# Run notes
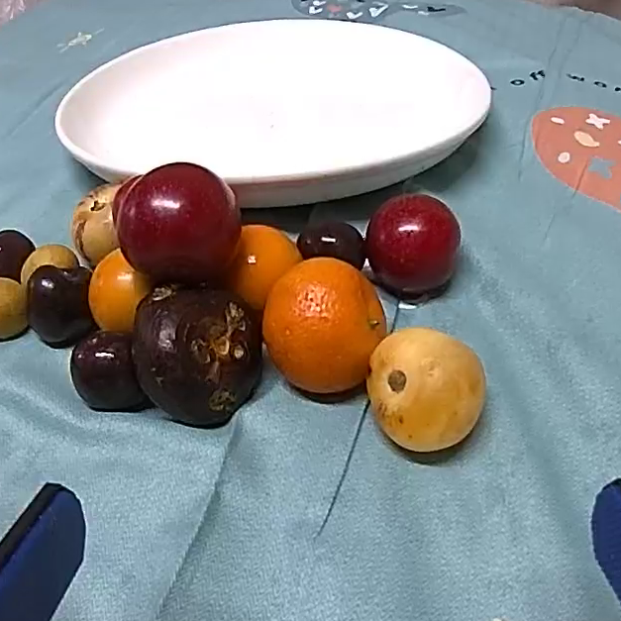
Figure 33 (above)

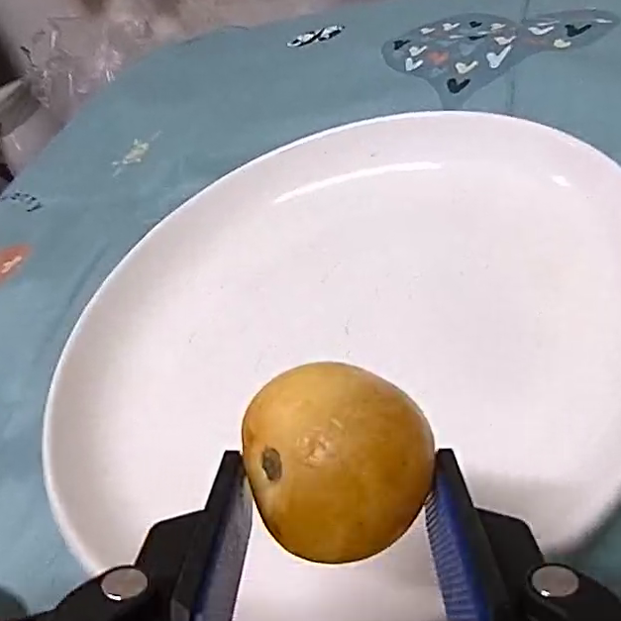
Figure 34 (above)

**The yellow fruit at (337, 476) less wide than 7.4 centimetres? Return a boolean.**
True

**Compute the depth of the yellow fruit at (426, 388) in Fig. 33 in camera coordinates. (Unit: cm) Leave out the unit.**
17.5

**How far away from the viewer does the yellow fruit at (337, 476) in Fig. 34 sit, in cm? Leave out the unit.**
10.0

